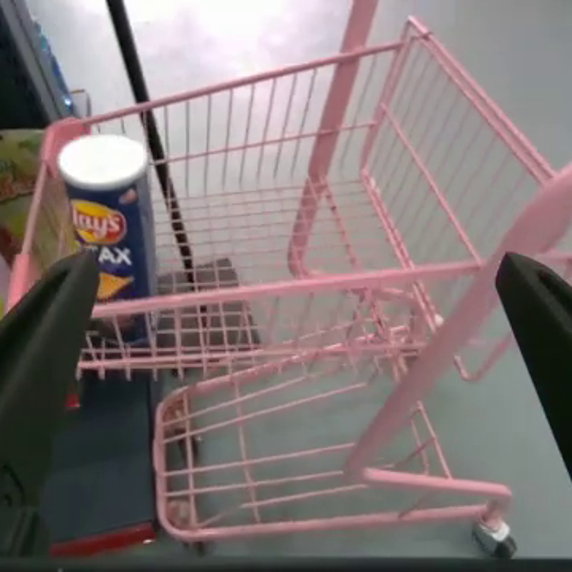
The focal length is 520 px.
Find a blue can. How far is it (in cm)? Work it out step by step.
Location: (104, 159)
Edge pixels: (72, 221), (151, 212)
Apparent size = √((151 - 72)² + (221 - 212)²) = 80 px
Real size ≈ 6.3 cm
Depth = focal length × real size / apparent size = 520 × 6.3 / 80 = 41.0 cm
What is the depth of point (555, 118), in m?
1.85
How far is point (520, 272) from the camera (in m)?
0.11
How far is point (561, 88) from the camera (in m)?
1.97
